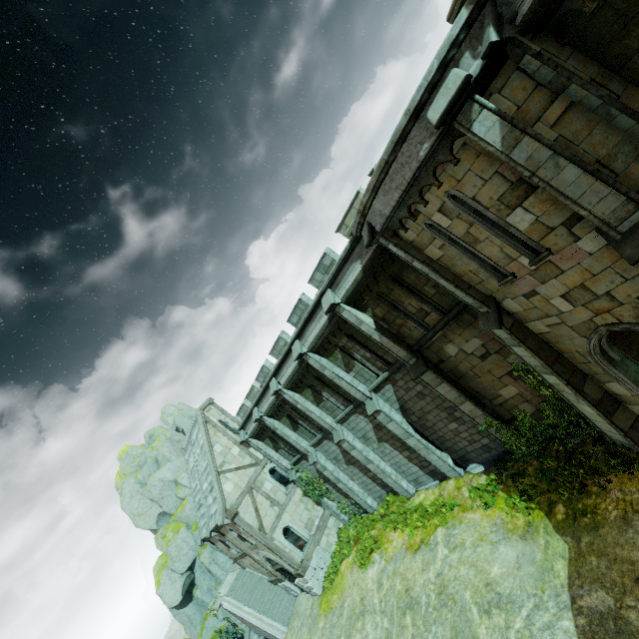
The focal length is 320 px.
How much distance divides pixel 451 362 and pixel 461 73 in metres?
9.72

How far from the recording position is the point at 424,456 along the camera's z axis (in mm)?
15172

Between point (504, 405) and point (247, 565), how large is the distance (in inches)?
938

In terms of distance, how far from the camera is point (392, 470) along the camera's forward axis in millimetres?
17516

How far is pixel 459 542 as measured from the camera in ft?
40.0

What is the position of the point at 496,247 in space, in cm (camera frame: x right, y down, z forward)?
(420, -172, 758)

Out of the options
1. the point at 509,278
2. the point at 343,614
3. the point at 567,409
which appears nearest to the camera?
the point at 509,278

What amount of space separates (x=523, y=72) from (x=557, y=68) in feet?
1.76

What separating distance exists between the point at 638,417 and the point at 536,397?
2.91 metres

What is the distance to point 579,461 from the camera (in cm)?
1024

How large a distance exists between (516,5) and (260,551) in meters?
27.0

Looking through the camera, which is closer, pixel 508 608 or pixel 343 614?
pixel 508 608

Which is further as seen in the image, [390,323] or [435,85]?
[390,323]

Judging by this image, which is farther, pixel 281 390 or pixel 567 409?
pixel 281 390

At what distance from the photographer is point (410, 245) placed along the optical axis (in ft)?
30.7

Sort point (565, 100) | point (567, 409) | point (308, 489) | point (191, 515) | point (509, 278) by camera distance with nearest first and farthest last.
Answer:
point (565, 100) < point (509, 278) < point (567, 409) < point (308, 489) < point (191, 515)

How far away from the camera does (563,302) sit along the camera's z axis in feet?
24.9

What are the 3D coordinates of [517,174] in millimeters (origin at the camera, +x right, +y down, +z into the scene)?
(3988, -2923, 6430)

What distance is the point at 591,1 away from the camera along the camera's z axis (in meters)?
4.74

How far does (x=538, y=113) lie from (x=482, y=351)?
803 cm

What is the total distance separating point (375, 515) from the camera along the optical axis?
60.0 ft

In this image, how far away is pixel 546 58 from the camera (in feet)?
17.5

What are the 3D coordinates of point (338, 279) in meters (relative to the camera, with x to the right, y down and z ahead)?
(0.79, -1.63, 12.91)
